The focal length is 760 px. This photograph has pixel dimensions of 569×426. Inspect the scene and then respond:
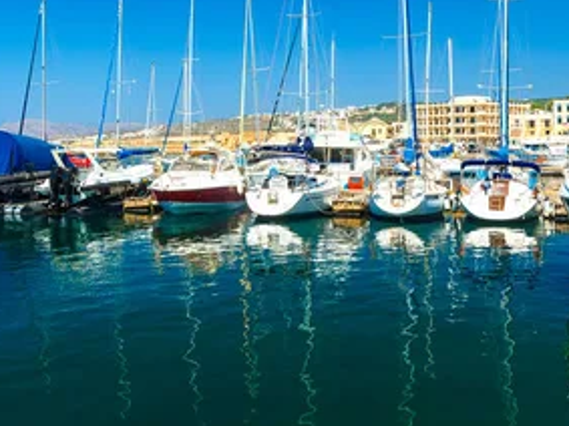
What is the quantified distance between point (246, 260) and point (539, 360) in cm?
1158

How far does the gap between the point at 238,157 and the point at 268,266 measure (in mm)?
20274

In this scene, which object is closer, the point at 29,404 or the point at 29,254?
the point at 29,404

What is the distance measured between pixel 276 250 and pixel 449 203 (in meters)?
13.1

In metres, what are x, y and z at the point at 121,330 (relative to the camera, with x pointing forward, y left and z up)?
(14.49, 3.16, -2.28)

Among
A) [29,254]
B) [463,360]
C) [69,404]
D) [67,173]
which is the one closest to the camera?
[69,404]

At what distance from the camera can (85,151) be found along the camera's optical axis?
4545cm

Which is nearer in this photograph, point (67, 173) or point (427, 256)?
point (427, 256)

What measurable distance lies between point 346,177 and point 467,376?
90.5 ft

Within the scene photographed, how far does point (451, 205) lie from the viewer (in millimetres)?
35166

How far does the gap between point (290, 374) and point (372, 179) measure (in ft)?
90.8

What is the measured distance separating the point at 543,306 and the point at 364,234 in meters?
12.4

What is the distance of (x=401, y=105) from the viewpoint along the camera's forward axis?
52.4 m

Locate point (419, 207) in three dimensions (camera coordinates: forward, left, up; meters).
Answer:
(31.82, -5.55, 0.21)

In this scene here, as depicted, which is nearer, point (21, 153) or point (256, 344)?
point (256, 344)

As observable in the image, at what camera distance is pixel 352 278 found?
65.4ft

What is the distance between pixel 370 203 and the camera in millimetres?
32937

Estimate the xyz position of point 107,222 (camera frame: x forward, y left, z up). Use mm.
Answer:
(34107, 8081, -418)

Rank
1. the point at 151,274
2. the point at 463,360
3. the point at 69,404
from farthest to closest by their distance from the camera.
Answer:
the point at 151,274, the point at 463,360, the point at 69,404

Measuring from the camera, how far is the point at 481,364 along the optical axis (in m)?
12.4

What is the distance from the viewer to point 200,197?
34.4 m

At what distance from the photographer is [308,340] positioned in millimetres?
13829

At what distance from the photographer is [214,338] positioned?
1391 cm
